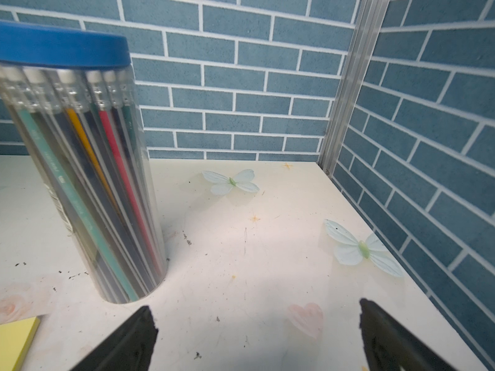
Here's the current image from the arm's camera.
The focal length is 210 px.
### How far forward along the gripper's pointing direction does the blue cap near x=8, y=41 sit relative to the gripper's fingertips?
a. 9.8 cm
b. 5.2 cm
b.

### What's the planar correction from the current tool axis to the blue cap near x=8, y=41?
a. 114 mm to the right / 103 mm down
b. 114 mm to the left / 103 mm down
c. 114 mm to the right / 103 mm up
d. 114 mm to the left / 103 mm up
d.

